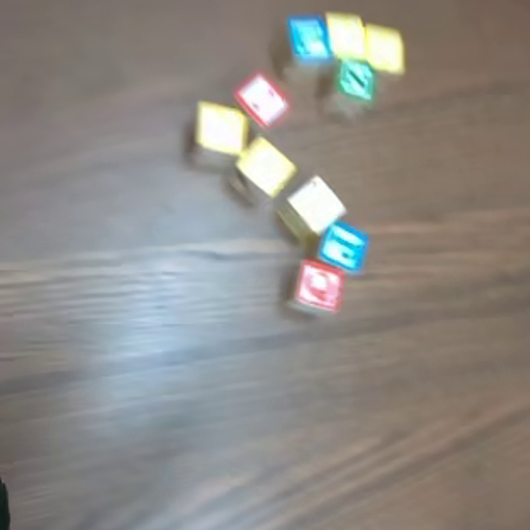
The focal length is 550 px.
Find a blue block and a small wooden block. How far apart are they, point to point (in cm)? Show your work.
Blue block: at (341, 250), depth ≈ 38.9 cm
Small wooden block: at (319, 286), depth ≈ 38.3 cm
Gap across the image ≈ 3.0 cm
Depth gap = 38.9 − 38.3 = 0.6 cm
Total distance = √(gap across the image² + depth gap²) = √(3.0² + 0.6²) = 3.1 cm
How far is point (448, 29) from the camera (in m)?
0.482
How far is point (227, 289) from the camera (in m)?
0.389
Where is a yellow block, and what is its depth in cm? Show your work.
Position in the image: (267, 167)
Edges: (246, 150), (286, 184)
Size in pixels = √((286 − 246)² + (184 − 150)²) = 52 px
True size ≈ 3.5 cm
Distance = focal length × true size / size in pixels = 550 × 3.5 / 52 = 37.0 cm
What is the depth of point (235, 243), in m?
0.395
